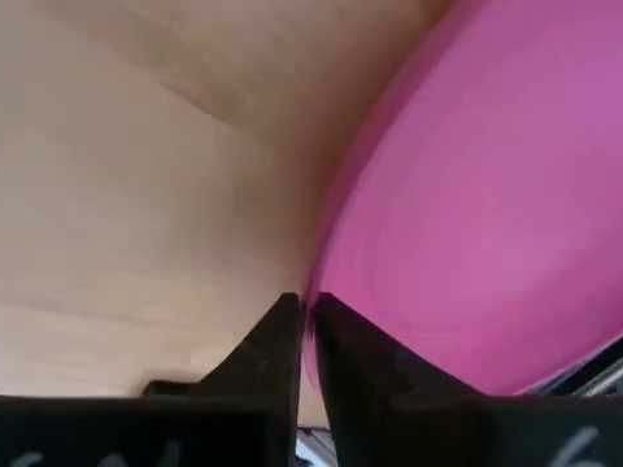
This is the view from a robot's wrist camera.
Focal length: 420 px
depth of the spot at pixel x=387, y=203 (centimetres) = 11.7
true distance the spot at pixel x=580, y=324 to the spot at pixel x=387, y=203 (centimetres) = 14.0
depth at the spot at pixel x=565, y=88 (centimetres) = 11.7
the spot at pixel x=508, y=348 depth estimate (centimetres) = 19.4
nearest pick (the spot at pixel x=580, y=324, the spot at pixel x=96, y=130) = spot at pixel x=96, y=130
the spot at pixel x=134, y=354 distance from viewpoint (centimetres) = 11.6
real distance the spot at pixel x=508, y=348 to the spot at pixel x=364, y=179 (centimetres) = 13.1
